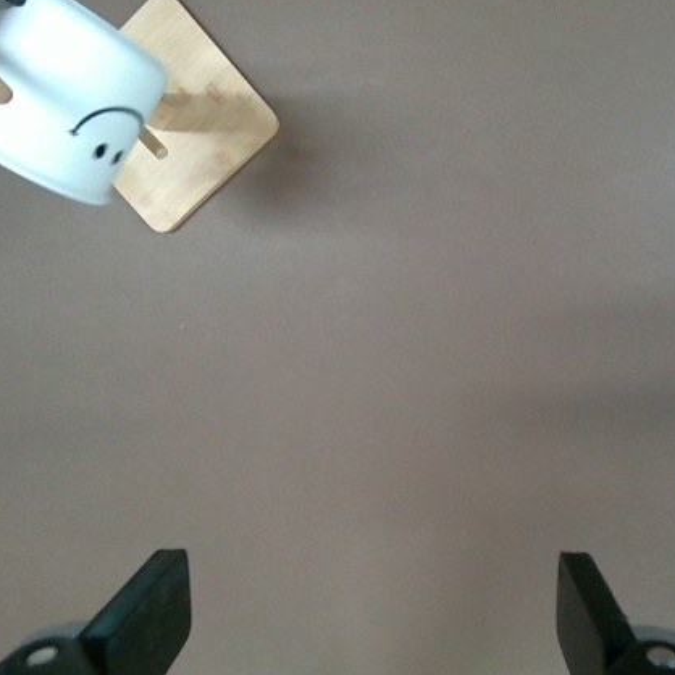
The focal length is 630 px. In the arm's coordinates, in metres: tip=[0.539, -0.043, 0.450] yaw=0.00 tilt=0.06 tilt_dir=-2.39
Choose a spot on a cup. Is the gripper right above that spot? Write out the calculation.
Cup: at (47, 92)
Going straight down, the gripper lands at: (423, 352)
Offset right in the image ~ -0.176 m
Offset up in the image ~ 0.172 m
Image right, in the arm's axes = (cos(yaw), sin(yaw)) = (cos(0.00), sin(0.00)) = (1.000, 0.000)
Image up, in the arm's axes = (-sin(yaw), cos(yaw)) = (0.000, 1.000)
Move = offset right * image right + offset up * image up = -0.176 * (1.000, 0.000) + 0.172 * (0.000, 1.000) = (-0.176, 0.172) m
Goal = tip + move = (0.539, -0.043) + (-0.176, 0.172) = (0.363, 0.129) m
Length of the move = sqrt((-0.176)**2 + 0.172**2) = 0.246 m
Lined up (within 0.02 m)? 0.246 >= 0.02, so no
